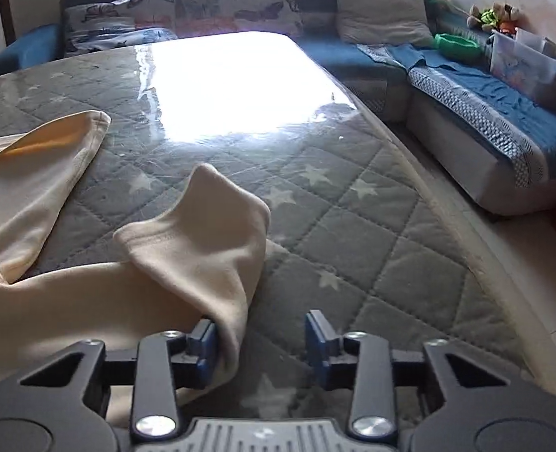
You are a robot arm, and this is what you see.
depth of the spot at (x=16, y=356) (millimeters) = 120
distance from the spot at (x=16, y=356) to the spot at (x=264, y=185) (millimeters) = 186
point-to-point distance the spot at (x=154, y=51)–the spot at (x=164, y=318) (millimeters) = 505
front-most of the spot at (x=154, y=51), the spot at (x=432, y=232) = spot at (x=432, y=232)
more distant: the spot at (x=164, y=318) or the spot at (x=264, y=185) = spot at (x=264, y=185)
